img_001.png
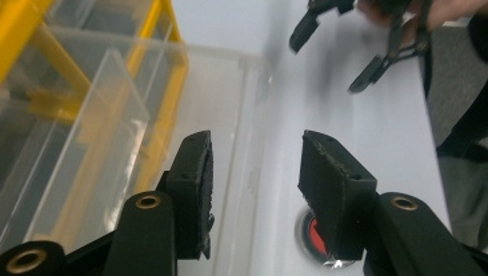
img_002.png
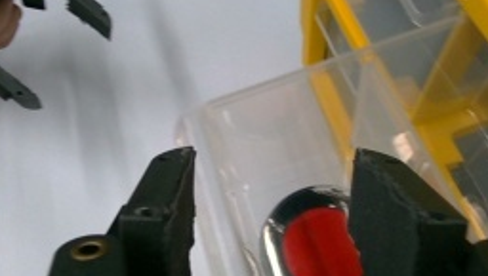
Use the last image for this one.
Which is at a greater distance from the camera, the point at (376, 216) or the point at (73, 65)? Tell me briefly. The point at (73, 65) is the more distant one.
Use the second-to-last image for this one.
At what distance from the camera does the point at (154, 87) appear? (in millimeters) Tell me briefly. About 173 mm from the camera.
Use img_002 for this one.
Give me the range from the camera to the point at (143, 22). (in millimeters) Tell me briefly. I'd estimate 447 mm.
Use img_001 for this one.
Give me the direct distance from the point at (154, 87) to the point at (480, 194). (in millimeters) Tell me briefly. ~458 mm
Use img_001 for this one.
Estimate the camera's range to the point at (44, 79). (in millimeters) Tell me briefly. Its depth is about 175 mm.
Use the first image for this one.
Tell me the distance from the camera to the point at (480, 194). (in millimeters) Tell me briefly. Looks like 407 mm.
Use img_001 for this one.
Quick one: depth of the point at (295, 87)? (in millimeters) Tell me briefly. Depth: 365 mm.
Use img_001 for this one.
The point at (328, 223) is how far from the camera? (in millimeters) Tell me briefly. 82 mm from the camera.
